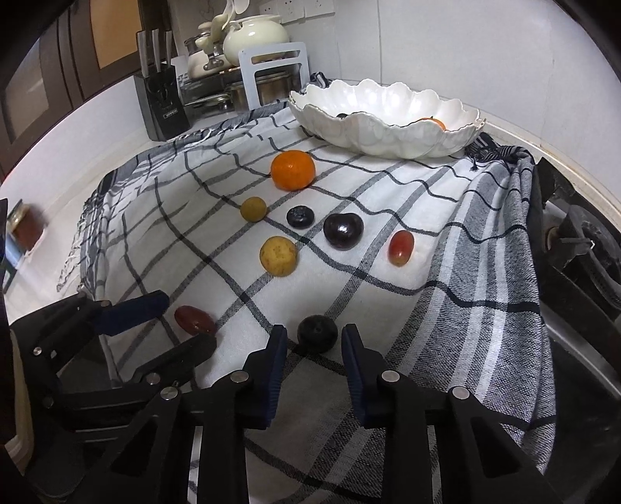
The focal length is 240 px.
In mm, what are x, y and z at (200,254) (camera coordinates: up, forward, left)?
(10, 188, 97)

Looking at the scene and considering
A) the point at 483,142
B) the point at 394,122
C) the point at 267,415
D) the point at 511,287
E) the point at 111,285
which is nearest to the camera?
the point at 267,415

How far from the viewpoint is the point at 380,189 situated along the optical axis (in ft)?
0.714

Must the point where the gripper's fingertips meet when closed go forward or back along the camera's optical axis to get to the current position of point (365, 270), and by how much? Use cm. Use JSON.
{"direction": "forward", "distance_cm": 3.1}

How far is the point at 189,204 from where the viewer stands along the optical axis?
0.240 m

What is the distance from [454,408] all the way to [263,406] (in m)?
0.062

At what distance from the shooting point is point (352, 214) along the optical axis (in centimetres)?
16.7

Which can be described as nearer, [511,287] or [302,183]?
[511,287]

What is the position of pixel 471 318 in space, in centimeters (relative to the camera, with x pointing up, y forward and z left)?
(-3.1, 11.9, -9.5)

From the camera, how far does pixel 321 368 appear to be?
0.405 ft

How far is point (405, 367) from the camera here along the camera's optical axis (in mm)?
106

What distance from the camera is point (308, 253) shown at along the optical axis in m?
0.177

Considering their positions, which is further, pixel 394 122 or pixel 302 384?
pixel 394 122

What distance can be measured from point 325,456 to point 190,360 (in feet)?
0.269

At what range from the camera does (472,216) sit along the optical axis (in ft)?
0.551

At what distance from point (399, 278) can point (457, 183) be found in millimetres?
163

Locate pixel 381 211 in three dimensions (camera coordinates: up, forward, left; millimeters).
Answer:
(47, 193, -57)

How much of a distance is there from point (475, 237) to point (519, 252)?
5.2 centimetres

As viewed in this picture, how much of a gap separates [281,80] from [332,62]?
127 millimetres

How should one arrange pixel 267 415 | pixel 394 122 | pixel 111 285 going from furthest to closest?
1. pixel 394 122
2. pixel 111 285
3. pixel 267 415

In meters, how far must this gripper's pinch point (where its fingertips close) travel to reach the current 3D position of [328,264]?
0.056

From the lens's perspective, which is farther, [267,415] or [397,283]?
[397,283]

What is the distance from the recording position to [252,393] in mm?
72

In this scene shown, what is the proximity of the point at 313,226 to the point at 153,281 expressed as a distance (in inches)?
5.85

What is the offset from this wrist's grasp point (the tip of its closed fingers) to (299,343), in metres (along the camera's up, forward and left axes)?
(-0.008, 0.005, 0.010)

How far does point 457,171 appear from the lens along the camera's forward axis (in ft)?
0.778

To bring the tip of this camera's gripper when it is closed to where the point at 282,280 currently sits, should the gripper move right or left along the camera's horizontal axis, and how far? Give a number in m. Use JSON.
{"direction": "left", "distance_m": 0.023}
